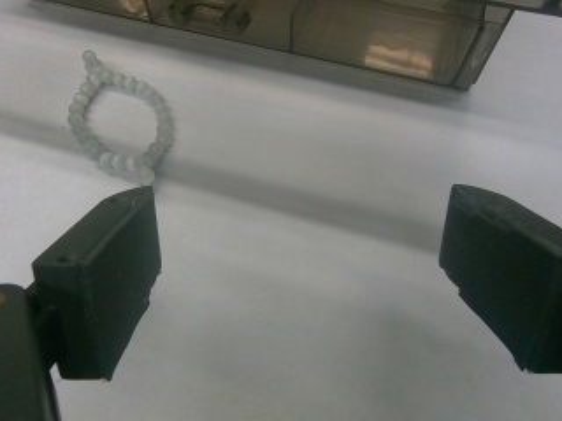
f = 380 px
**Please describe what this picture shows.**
The picture shows two dark gripper jaws above a white surface, with a loop of pale beads at the upper left and a translucent brownish container along the top edge.

**Which is the more faraway one, the point at (410,41) or the point at (404,314)?**
point at (410,41)

**Depth to the spot located at (297,27), please. In inches, please. Number only.**
6.5

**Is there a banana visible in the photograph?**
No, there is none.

**Order the point at (37,244) and the point at (404,35) by distance to the camera: which is closest?**
point at (37,244)

**Distance of the point at (180,248) from the lens in inches? Number only.**
5.1

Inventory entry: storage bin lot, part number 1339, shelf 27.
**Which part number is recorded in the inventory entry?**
Part number 1339

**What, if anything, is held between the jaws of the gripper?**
The gripper is not holding anything, as the space between its jaws is empty.

